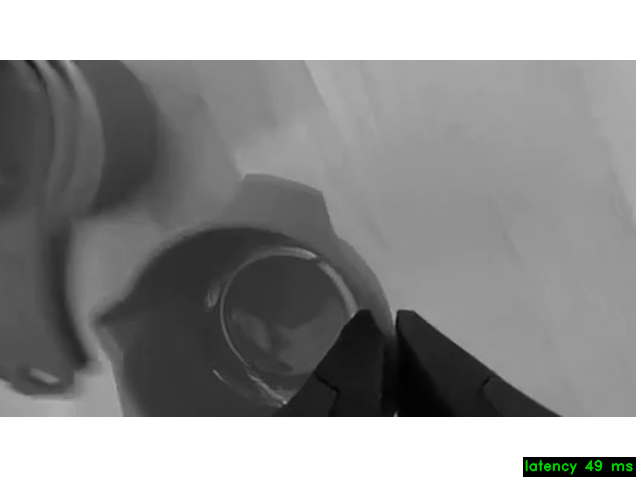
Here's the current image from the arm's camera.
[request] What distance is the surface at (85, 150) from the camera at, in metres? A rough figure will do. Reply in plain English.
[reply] It's 0.17 m away.
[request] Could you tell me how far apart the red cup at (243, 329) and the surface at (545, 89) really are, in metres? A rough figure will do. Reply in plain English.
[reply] Estimated: 0.14 m.
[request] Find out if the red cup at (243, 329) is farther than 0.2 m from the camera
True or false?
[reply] false
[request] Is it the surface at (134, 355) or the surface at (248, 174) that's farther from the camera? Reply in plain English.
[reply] The surface at (248, 174) is farther.
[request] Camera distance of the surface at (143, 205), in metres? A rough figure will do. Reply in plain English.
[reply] Around 0.22 m.
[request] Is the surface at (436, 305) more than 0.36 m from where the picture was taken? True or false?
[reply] false
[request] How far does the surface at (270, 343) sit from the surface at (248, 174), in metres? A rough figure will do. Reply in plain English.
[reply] I get 0.10 m.
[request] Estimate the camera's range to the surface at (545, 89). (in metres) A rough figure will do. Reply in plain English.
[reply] 0.18 m or so.
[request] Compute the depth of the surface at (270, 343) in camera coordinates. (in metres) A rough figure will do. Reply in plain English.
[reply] 0.13 m.
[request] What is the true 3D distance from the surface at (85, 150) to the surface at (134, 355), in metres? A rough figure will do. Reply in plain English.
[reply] Close to 0.09 m.
